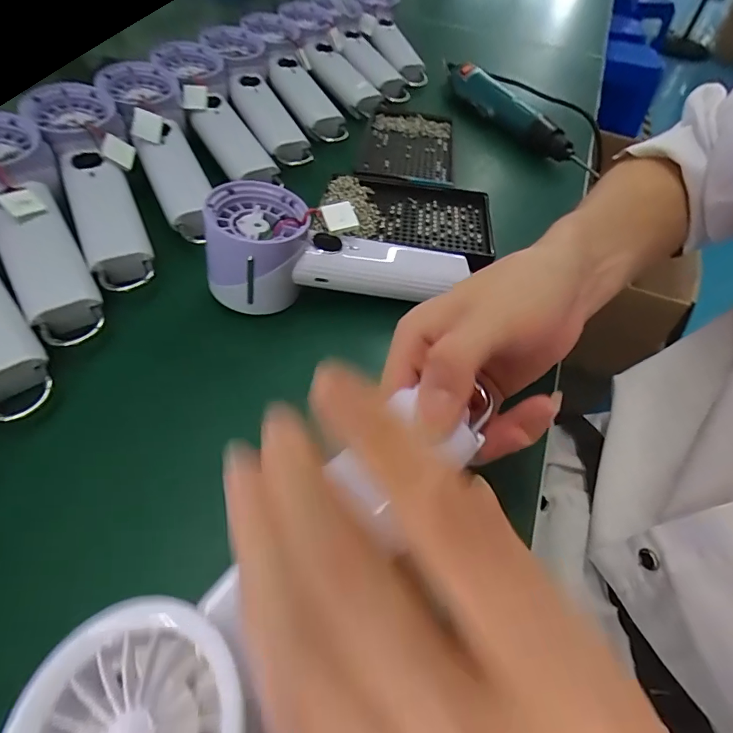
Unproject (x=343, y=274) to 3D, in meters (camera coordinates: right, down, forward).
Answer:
(-0.015, -0.059, 0.284)

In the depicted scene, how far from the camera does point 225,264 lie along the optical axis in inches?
10.43

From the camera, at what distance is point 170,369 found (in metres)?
0.276

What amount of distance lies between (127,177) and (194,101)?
0.344ft

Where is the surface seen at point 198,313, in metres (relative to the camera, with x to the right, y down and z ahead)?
(-0.111, -0.035, 0.290)

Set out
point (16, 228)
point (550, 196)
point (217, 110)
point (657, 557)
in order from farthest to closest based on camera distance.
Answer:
1. point (550, 196)
2. point (217, 110)
3. point (16, 228)
4. point (657, 557)

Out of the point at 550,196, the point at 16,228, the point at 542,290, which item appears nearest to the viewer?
the point at 542,290

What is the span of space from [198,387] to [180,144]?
0.711 feet

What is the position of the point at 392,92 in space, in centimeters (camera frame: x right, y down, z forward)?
(3.2, -33.2, 53.2)

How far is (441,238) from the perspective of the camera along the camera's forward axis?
0.349 m

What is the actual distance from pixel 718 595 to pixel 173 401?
0.304 metres

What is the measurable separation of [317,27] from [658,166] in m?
0.430

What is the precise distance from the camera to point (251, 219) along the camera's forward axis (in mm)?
275

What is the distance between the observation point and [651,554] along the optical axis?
0.234 metres

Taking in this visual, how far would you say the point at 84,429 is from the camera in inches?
9.96

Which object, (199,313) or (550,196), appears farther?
(550,196)

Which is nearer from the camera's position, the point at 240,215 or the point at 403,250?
the point at 240,215

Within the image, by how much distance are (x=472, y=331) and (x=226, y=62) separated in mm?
404

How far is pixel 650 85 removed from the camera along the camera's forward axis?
1.997 meters

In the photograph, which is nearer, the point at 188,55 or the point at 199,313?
the point at 199,313

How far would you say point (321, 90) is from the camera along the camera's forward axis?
0.482 metres

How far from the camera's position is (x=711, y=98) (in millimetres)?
311

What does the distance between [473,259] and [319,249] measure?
4.58 inches
